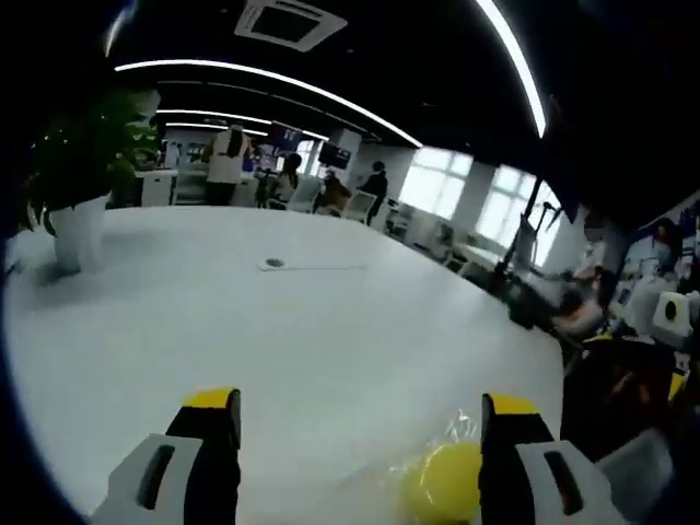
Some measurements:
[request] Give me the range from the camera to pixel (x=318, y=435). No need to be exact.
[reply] Approximately 17 cm.
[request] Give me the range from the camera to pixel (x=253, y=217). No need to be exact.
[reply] Approximately 72 cm.
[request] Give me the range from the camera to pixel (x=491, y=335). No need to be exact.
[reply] Approximately 47 cm.
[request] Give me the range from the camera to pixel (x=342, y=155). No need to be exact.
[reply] Approximately 318 cm.
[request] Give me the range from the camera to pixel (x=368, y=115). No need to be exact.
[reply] Approximately 347 cm.
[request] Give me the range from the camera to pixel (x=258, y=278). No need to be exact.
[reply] Approximately 38 cm.
